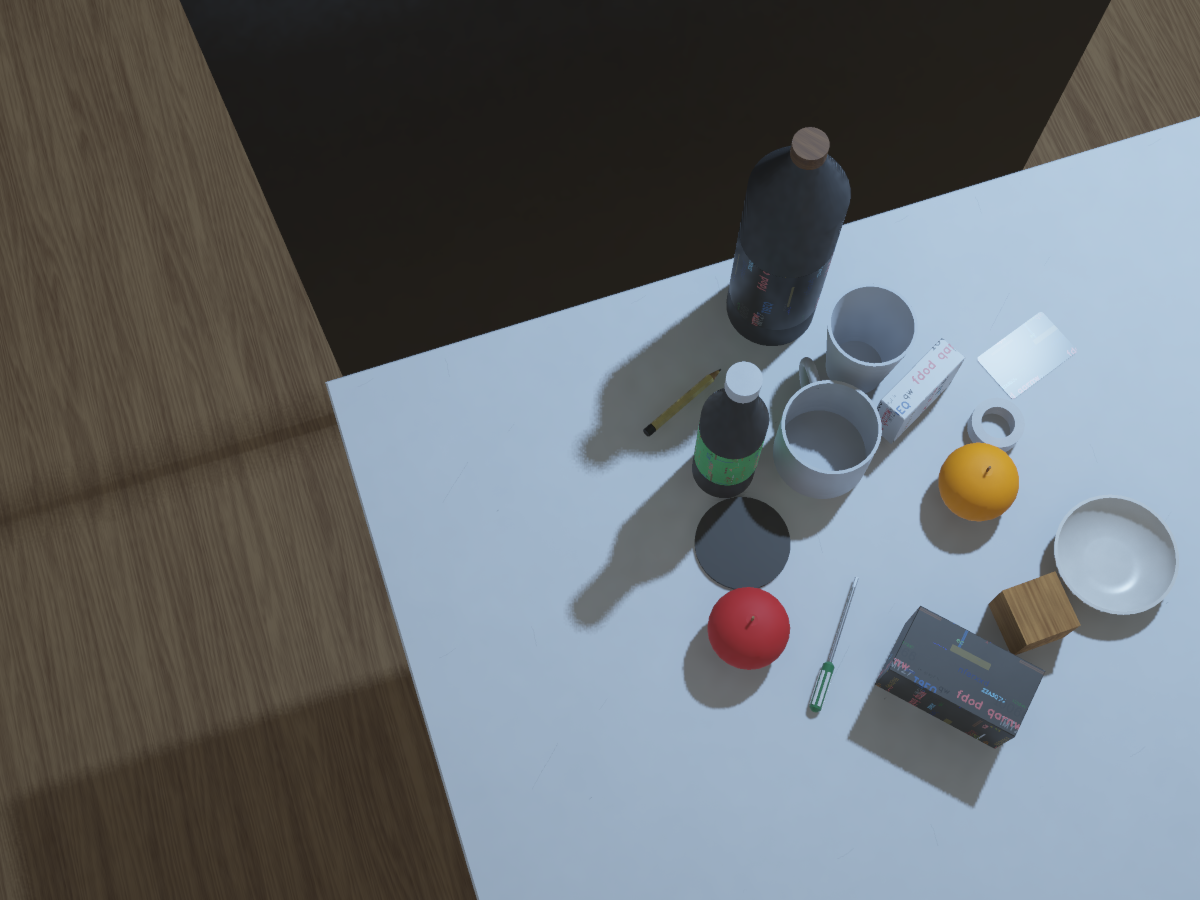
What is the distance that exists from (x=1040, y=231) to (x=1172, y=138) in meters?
0.182

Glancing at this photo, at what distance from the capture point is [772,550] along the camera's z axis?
1424 millimetres

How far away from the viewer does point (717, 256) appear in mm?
2149

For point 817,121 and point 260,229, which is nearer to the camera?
point 817,121

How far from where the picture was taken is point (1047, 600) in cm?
135.9

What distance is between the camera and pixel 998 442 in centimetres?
144.3

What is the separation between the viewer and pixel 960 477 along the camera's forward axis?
1.388 metres

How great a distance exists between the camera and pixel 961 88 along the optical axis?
1.917m

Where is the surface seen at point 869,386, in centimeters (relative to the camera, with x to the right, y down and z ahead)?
(25.8, -6.1, 145.4)

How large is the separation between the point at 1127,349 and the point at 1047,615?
30.8 cm

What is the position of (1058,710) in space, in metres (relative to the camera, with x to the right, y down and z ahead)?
(0.416, 0.237, 1.379)

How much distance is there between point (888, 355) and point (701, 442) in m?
0.237

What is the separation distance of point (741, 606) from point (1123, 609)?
35.7 cm

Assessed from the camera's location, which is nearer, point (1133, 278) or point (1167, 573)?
point (1167, 573)

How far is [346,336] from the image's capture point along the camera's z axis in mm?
2000

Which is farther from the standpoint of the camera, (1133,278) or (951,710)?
(1133,278)

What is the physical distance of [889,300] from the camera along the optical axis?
4.646 feet

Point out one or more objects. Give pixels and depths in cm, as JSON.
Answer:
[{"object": "card", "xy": [1026, 355], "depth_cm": 149.2}, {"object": "bottle", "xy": [786, 239], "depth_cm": 128.3}]
